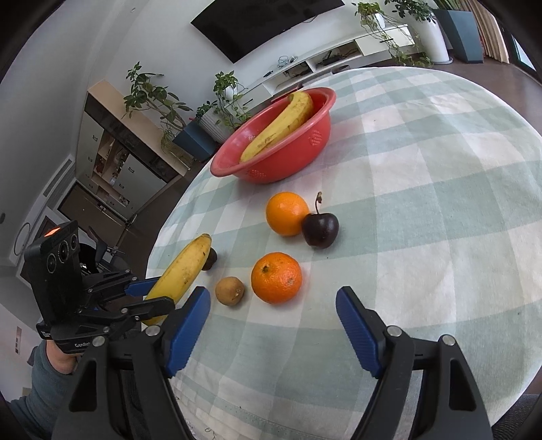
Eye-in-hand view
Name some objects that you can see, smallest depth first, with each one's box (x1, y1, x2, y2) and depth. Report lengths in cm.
- orange fruit: [251, 252, 303, 304]; 14.0 cm
- dark cherry: [302, 192, 339, 249]; 15.1 cm
- orange fruit: [266, 192, 309, 236]; 17.0 cm
- red plastic basket: [210, 88, 336, 184]; 20.7 cm
- green potted plant: [124, 62, 191, 164]; 161.5 cm
- white planter: [224, 86, 238, 101]; 178.4 cm
- white planter: [199, 109, 233, 144]; 203.1 cm
- blue planter: [173, 120, 220, 162]; 225.0 cm

